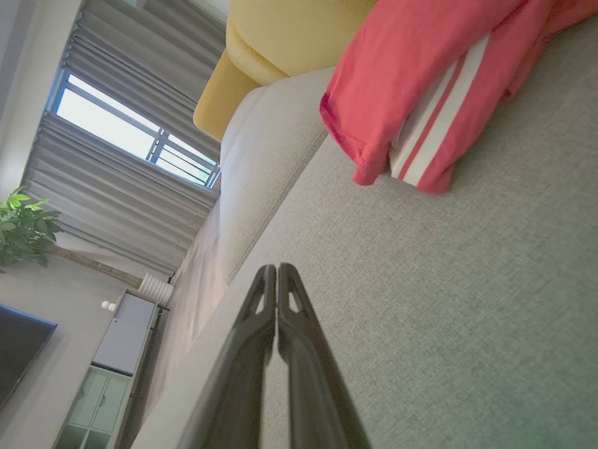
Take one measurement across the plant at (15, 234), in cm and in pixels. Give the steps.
Actual span ≈ 72.7 cm
Opposite edges: (0, 273), (29, 203)
Span in pixels = √((29 − 0)² + (273 − 203)²) = 76 px
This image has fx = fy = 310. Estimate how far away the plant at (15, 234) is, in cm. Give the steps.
Distance from the camera = focal length × actual span / span in pixels = 310 × 72.7 / 76 = 296.5 cm
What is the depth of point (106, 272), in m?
3.429
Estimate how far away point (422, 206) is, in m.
0.189
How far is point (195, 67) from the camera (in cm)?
323.4
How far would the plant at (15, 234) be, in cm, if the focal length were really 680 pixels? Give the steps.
Distance from the camera = focal length × actual span / span in pixels = 680 × 72.7 / 76 = 650.5 cm
